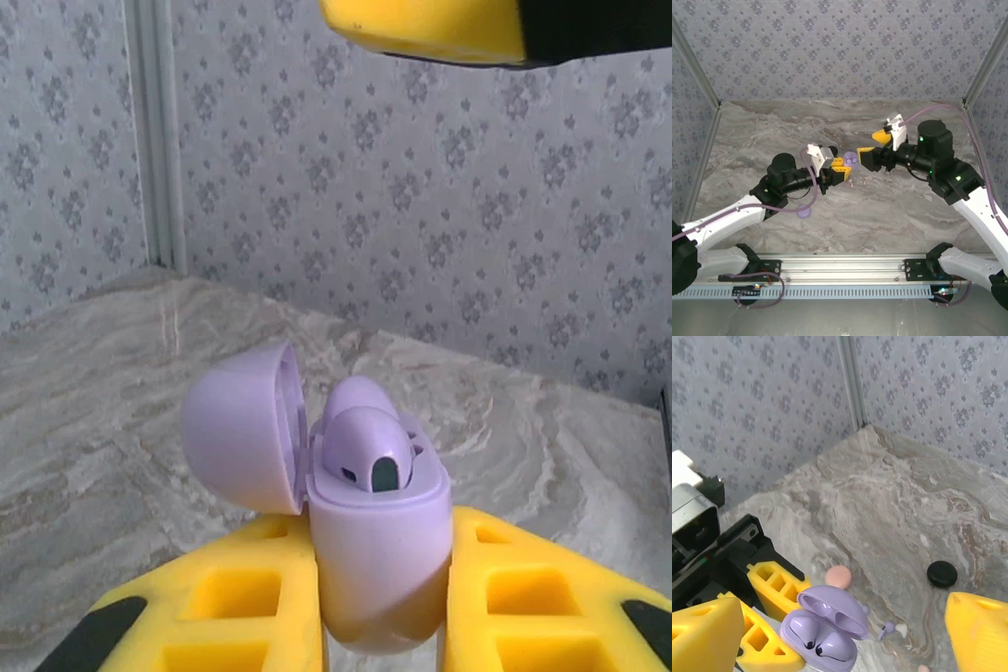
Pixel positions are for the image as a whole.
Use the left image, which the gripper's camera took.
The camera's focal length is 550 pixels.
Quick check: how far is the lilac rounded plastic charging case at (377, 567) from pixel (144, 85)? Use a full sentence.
The 3D distance between the lilac rounded plastic charging case at (377, 567) and pixel (144, 85) comes to 80.8 cm.
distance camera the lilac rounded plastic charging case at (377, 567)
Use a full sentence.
The depth at the lilac rounded plastic charging case at (377, 567) is 6.9 cm.
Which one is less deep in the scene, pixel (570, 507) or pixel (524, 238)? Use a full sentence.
Of pixel (570, 507) and pixel (524, 238), the one in front from the camera's view is pixel (570, 507).
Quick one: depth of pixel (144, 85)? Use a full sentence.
From the lens, pixel (144, 85) is about 74.2 cm away.
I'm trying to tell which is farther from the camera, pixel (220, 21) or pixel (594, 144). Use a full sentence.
Of the pair pixel (220, 21) and pixel (594, 144), the one farther out is pixel (220, 21).
